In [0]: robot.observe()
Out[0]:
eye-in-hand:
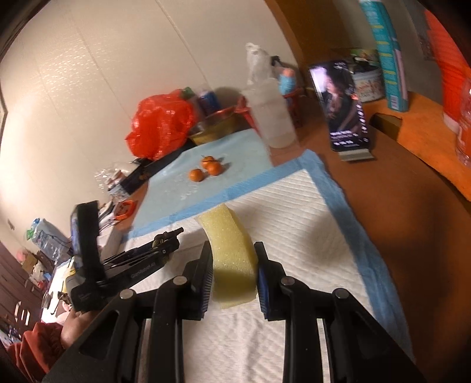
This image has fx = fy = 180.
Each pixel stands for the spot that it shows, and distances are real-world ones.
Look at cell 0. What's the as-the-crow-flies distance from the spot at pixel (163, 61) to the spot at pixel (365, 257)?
About 33.9 in

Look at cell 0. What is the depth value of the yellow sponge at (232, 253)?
About 3.7 in

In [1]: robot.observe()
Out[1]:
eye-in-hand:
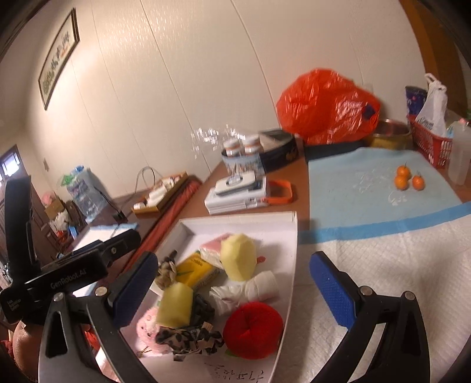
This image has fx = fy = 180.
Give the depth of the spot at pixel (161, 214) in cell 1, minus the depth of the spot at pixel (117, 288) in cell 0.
22.6 in

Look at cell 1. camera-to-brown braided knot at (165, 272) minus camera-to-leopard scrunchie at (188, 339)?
About 2.9 in

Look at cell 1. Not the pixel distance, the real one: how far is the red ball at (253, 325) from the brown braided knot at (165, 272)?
About 5.5 in

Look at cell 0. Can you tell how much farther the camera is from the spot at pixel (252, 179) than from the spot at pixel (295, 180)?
About 1.9 in

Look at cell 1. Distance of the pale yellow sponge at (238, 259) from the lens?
About 9.0 in

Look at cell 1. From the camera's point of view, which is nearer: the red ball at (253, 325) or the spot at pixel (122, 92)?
The red ball at (253, 325)

